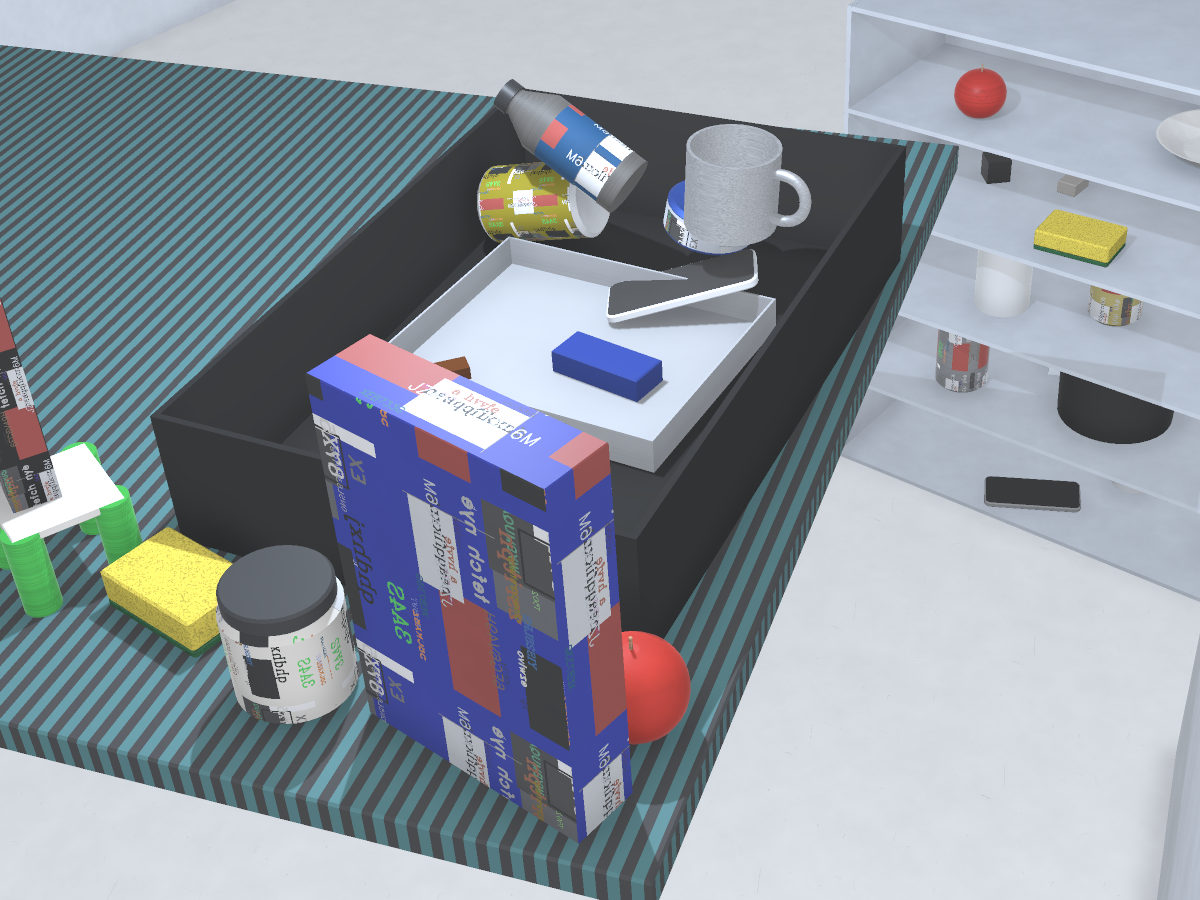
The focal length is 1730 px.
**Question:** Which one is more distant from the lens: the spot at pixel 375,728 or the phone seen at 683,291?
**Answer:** Probably the phone seen at 683,291.

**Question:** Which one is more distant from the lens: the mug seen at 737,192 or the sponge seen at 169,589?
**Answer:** Probably the mug.

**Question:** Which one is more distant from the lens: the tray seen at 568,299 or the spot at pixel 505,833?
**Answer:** Probably the tray seen at 568,299.

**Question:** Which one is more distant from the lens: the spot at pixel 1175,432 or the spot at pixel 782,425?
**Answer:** Probably the spot at pixel 1175,432.

